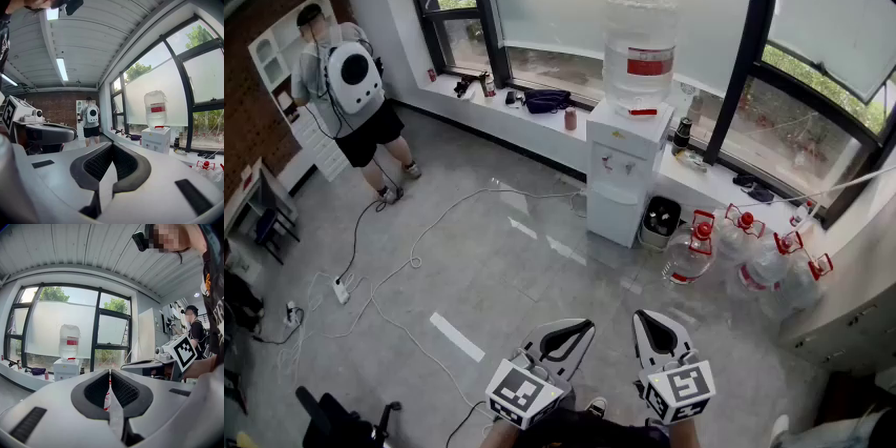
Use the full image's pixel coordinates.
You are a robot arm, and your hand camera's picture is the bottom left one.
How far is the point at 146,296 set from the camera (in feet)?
5.87

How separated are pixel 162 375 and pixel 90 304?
1.74 meters

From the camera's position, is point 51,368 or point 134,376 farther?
point 51,368

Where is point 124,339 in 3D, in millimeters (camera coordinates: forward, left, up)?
(1702, -336, -97)

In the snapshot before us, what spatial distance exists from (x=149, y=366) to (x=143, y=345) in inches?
50.43

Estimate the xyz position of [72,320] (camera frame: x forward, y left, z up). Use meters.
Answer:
(1.313, 0.863, 0.338)

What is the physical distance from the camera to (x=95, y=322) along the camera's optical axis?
1411 mm

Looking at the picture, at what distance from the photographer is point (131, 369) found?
0.16 metres

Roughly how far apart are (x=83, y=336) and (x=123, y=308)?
1.32 metres

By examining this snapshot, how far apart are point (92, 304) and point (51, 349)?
4.586 feet

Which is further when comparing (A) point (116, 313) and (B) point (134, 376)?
(A) point (116, 313)

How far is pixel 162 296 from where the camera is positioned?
1868mm

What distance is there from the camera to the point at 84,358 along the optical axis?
4.358ft

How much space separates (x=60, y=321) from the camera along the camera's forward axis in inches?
47.83

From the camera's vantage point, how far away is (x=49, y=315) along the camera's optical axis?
1.13 metres

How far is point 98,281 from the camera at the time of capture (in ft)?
4.49

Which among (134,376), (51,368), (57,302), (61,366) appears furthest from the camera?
(57,302)
